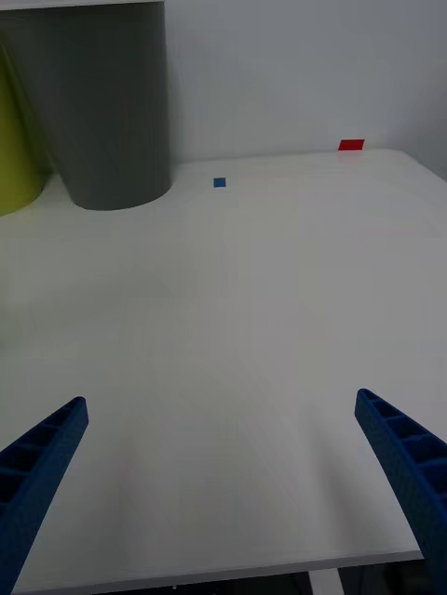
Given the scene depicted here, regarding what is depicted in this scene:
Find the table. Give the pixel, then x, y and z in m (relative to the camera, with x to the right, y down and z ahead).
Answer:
(243, 306), at (0.022, 0.006, 0.338)

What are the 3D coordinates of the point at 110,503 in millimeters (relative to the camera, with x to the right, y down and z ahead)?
(-62, 117, 207)

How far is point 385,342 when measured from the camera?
0.293 m

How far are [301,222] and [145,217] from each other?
0.204 m

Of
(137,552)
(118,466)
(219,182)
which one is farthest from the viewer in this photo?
(219,182)

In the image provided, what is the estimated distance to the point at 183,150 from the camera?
2.109 ft

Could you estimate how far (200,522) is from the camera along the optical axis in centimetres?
19.7

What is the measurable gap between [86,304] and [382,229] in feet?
1.132

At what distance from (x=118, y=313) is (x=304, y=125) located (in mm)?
494

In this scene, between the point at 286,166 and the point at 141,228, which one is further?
the point at 286,166

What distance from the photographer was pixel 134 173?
48.7 cm

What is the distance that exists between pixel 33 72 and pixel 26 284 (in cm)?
23.4

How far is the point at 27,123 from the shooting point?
541 mm

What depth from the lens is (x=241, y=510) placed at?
0.660ft

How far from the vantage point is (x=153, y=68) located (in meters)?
0.431

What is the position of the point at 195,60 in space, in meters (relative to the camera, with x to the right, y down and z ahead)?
(-0.038, -0.369, 0.557)

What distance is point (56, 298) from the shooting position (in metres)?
0.360

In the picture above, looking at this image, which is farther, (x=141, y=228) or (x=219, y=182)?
(x=219, y=182)
